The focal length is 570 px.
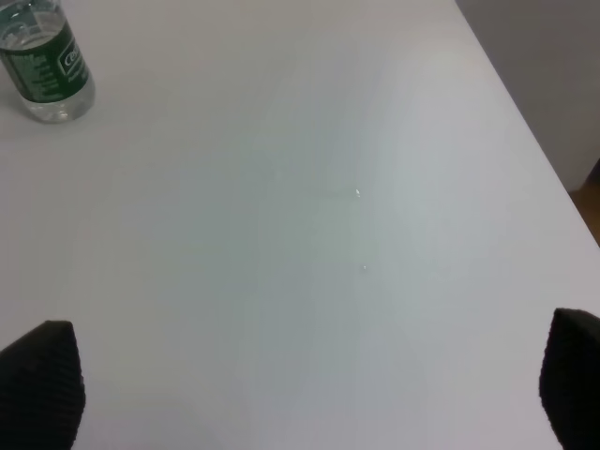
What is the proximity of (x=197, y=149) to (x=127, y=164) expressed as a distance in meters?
0.056

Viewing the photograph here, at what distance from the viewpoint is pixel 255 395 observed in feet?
1.120

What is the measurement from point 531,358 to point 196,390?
0.209 m

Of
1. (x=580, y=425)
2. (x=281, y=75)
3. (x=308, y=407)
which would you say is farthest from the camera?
(x=281, y=75)

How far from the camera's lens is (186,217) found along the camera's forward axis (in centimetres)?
42.0

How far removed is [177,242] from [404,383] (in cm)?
18.2

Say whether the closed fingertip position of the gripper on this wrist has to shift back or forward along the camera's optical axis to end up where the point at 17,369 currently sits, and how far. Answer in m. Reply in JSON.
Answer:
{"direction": "back", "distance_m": 0.025}

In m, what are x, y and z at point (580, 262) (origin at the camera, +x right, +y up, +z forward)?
(0.198, -0.026, 0.410)

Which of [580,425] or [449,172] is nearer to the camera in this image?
[580,425]

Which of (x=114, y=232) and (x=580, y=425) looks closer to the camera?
(x=580, y=425)

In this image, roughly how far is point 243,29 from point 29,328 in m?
0.344

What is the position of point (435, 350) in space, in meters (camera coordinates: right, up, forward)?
(0.084, -0.079, 0.364)

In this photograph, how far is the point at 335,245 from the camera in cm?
41.0

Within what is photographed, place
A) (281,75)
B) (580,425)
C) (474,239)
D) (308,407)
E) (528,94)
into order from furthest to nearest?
(528,94)
(281,75)
(474,239)
(308,407)
(580,425)

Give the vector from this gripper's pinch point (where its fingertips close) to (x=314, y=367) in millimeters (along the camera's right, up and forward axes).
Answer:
(5, -58, 233)

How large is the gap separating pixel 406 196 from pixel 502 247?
0.079 metres

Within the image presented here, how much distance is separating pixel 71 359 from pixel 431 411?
0.269 m

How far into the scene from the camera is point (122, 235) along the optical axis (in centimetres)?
40.8

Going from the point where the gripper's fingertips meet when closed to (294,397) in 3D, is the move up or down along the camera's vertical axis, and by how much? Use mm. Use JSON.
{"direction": "down", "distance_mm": 73}

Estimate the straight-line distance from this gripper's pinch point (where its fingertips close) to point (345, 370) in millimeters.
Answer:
241

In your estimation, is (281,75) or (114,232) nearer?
(114,232)

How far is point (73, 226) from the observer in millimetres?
410

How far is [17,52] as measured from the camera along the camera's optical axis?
1.341ft

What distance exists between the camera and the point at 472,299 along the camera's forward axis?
15.24 inches

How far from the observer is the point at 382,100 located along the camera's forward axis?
1.664 feet

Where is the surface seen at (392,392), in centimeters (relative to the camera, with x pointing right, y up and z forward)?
(5.4, -10.1, 34.6)

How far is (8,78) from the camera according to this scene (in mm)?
503
